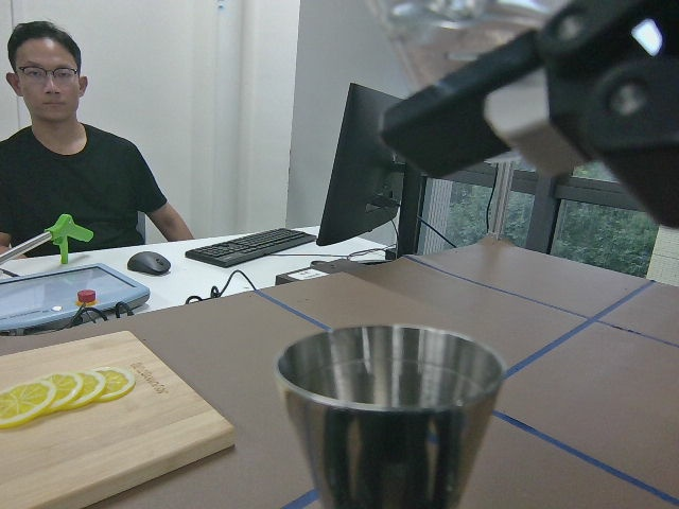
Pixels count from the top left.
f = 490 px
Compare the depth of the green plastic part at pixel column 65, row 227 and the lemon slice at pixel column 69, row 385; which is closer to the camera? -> lemon slice
